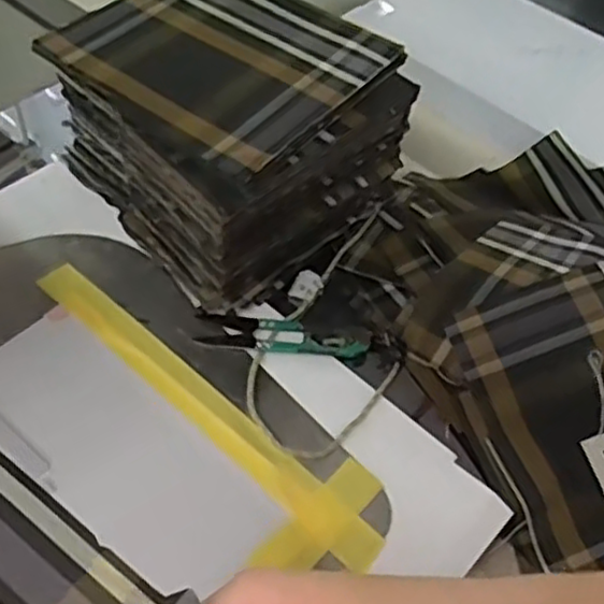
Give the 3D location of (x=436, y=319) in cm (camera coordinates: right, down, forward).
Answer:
(8.1, 1.1, 45.4)

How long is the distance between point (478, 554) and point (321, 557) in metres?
0.085

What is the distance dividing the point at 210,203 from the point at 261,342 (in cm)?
10.4

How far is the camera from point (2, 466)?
0.233 metres

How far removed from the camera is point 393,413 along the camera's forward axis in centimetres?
44.2

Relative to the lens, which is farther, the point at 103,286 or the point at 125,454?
the point at 103,286

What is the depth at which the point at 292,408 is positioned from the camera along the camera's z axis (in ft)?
1.435

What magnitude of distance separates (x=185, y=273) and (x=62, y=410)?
0.354 feet

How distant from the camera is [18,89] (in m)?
0.591

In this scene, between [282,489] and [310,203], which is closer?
[282,489]

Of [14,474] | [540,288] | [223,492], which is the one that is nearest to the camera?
[14,474]

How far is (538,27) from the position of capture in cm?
63.4

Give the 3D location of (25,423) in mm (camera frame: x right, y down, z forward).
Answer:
(-153, 67, 420)

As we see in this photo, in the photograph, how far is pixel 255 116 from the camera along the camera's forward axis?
1.359ft

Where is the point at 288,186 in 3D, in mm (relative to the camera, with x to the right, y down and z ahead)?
(-7, -64, 419)

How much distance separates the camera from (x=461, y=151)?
0.615 metres

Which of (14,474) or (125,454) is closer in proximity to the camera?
(14,474)

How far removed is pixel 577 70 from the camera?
23.68 inches

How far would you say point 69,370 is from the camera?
44.4 centimetres

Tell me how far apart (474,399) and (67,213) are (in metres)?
0.297

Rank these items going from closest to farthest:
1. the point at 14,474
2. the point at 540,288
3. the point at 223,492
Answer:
the point at 14,474
the point at 223,492
the point at 540,288

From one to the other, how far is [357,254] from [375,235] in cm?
2.8

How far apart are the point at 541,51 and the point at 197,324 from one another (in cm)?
37.7
